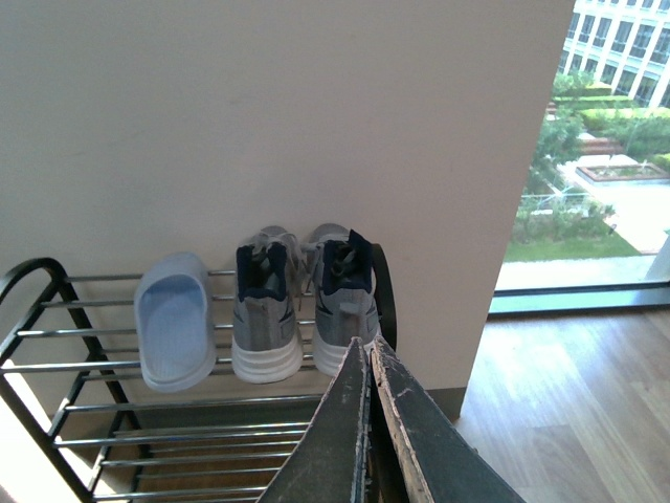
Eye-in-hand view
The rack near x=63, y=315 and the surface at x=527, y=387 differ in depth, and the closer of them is the rack near x=63, y=315.
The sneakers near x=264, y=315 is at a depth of 43 cm.
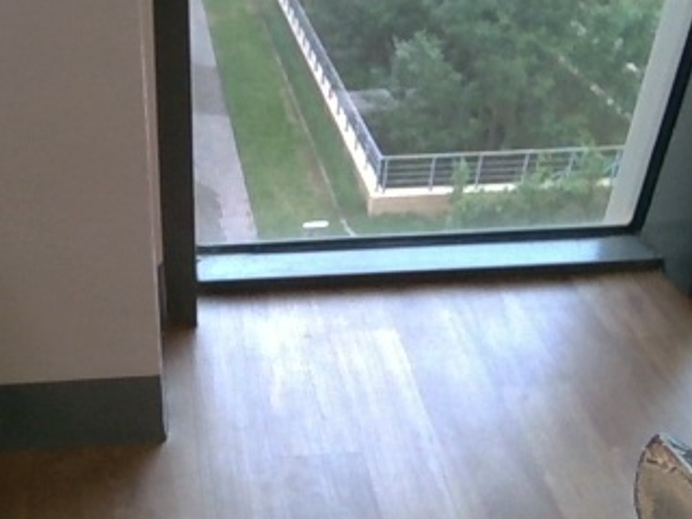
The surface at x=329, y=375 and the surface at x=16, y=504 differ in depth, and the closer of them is the surface at x=16, y=504.
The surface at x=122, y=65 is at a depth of 77 cm.
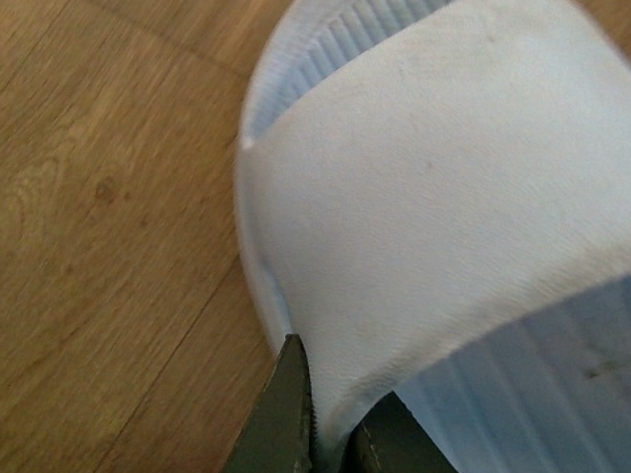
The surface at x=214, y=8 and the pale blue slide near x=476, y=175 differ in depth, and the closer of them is the pale blue slide near x=476, y=175.
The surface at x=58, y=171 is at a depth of 19 cm.
